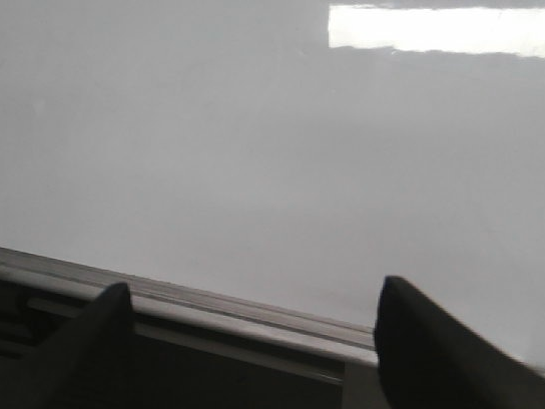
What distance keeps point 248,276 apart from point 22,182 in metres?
0.17

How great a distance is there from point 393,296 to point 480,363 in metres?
0.03

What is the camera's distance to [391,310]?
0.348ft

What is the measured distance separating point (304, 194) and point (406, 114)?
75 millimetres

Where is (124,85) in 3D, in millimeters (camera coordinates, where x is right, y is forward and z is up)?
(-99, 324, 80)

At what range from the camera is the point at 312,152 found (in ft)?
0.96

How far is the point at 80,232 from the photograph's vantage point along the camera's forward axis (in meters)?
0.32

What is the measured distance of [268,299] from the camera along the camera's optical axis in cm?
29.2

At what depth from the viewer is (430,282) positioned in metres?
0.27

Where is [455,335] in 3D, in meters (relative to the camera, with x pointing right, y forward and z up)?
(0.032, 0.089, -0.023)

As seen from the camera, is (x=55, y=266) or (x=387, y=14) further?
(x=55, y=266)

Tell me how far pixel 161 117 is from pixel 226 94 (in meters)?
0.05

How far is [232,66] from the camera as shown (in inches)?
12.15

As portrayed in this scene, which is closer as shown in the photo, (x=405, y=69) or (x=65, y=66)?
(x=405, y=69)

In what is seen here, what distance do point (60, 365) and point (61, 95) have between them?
0.30 meters

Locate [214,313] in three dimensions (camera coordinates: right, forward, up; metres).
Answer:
(-0.034, 0.296, -0.065)

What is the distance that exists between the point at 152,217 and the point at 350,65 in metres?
0.15

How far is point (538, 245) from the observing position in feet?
0.87

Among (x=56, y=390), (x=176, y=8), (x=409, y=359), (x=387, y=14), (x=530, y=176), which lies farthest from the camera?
(x=176, y=8)

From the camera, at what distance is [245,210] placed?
0.982 feet

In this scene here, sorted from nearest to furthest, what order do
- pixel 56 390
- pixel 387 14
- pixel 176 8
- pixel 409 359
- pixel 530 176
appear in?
pixel 56 390 → pixel 409 359 → pixel 530 176 → pixel 387 14 → pixel 176 8

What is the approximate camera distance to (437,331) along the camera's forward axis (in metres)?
0.09

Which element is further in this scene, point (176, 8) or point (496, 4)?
point (176, 8)
